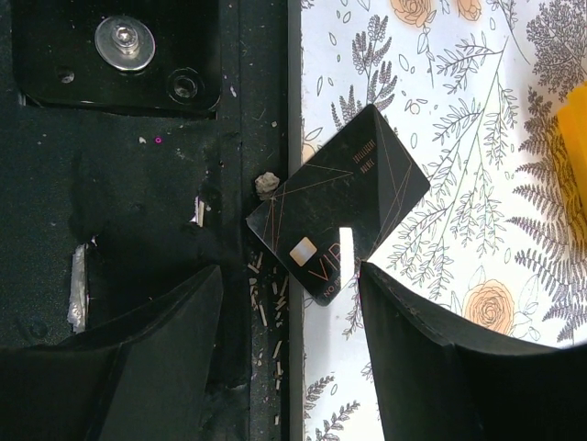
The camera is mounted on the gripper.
The picture puts the spot at pixel (236, 104) at a depth of six inches.
Given the spot at pixel (548, 317) and the spot at pixel (382, 24), the farther one from the lens is the spot at pixel (548, 317).
From the viewpoint of this photo, the spot at pixel (328, 243) is six inches away.
The segment joining the spot at pixel (382, 24) and the spot at pixel (548, 317) has a length of eight inches.
From the lens, the spot at pixel (468, 221) is about eight inches away.
The distance from the camera to the spot at pixel (364, 409) is seven inches.
